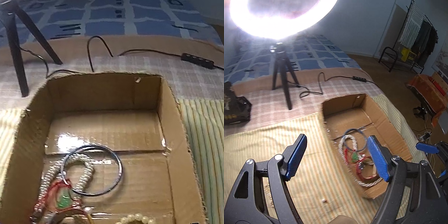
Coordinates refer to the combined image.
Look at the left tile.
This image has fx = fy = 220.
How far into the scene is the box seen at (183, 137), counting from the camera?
22.4 cm.
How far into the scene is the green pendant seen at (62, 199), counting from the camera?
22.3 cm.
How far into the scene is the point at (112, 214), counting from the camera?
22.0 cm.
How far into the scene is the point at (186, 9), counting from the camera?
78.7 cm.
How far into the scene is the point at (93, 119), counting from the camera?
31.7 cm.
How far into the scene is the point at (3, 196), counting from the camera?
17.8 cm.
